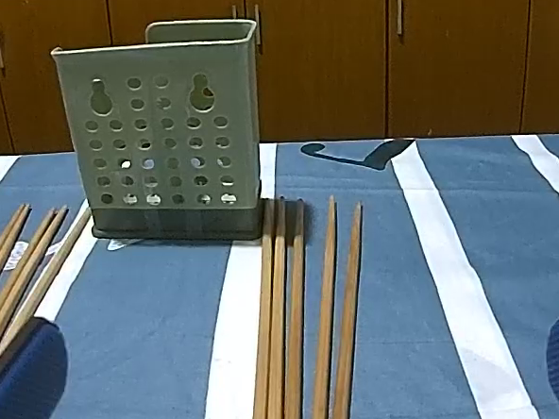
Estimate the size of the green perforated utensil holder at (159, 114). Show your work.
Real size ≈ 15.7 cm
Opposite edges: (153, 24), (160, 239)
Apparent size = √((160 − 153)² + (239 − 24)²) = 215 px
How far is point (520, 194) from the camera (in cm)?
45.7
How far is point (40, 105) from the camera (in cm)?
159.0
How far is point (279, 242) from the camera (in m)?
0.397
